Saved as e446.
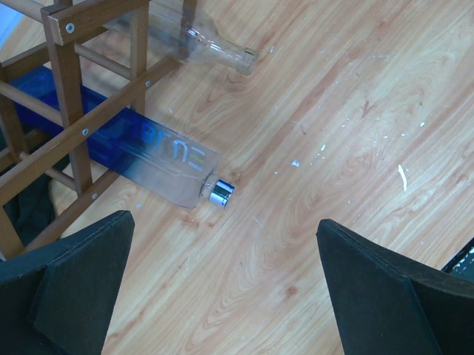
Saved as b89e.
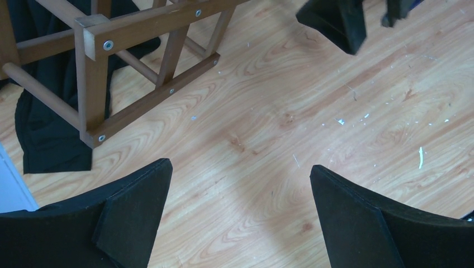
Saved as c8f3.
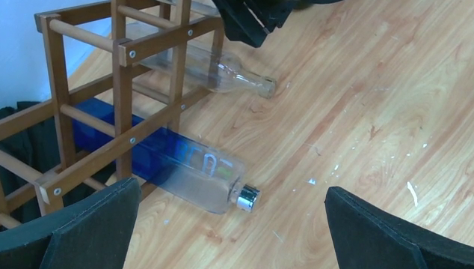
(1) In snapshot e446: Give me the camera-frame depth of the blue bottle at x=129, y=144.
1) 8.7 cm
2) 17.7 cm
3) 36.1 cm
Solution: 3
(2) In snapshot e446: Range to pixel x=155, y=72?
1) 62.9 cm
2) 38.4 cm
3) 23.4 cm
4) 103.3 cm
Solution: 2
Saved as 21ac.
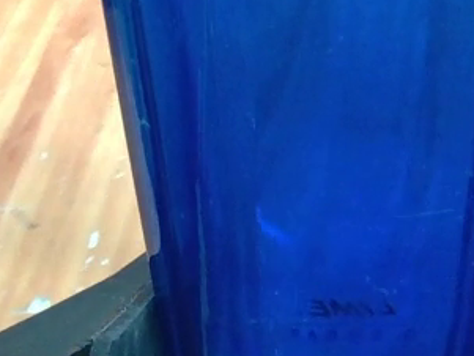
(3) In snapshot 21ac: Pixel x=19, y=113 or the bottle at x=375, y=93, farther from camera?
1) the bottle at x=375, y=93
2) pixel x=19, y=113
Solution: 2
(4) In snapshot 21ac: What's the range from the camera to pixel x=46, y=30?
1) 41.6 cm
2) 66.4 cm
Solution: 1
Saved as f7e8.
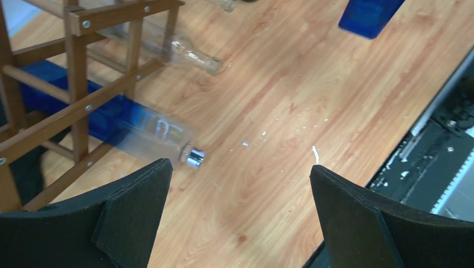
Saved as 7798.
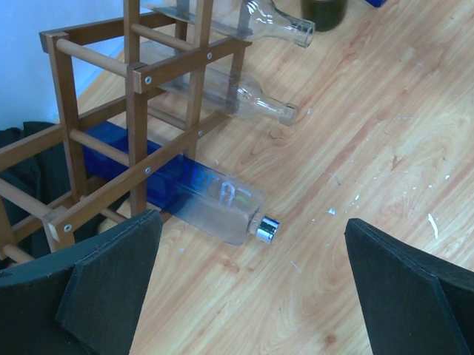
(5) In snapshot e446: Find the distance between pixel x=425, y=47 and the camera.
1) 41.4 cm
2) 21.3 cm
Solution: 1
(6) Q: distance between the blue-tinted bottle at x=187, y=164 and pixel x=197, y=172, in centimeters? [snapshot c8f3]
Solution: 1.9 cm
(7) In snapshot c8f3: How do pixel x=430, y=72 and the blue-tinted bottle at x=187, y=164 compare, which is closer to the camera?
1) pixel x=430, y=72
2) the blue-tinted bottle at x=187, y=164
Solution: 2
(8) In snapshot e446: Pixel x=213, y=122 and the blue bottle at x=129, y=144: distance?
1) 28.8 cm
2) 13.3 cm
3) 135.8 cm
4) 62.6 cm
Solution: 2
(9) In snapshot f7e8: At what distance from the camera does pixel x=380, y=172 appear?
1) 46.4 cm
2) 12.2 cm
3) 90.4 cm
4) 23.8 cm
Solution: 1
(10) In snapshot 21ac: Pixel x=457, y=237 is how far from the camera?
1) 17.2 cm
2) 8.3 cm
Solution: 2
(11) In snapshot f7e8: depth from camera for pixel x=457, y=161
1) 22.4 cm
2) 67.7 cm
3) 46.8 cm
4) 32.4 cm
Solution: 3
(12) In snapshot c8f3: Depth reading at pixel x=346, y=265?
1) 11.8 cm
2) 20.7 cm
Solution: 1
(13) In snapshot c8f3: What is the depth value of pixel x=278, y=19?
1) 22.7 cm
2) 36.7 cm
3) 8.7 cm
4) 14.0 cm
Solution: 2
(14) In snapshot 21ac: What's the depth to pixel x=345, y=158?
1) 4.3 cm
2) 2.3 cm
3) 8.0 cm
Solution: 3
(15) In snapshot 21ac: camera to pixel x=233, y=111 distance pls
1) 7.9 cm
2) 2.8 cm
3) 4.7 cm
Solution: 1
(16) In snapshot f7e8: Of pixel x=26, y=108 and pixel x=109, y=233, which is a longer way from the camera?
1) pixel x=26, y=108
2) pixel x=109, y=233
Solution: 1
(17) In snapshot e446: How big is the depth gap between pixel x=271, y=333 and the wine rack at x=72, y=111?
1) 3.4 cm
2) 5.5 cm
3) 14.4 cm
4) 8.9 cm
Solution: 3
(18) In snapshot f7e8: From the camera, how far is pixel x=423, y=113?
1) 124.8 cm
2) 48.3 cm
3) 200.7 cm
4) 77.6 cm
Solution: 2
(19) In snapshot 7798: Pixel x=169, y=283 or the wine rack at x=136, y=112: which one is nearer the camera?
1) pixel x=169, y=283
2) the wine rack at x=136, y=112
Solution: 2
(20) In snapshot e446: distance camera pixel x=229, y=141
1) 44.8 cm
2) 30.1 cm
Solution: 1
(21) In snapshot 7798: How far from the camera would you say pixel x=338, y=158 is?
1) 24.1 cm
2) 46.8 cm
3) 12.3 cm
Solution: 2
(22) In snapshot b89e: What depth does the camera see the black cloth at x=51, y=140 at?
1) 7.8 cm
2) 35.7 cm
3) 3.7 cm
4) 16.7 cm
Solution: 2
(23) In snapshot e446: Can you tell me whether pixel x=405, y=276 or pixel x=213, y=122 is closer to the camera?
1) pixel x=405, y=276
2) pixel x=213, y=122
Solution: 1
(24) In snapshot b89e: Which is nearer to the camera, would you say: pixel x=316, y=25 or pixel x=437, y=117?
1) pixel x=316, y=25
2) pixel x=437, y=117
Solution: 1
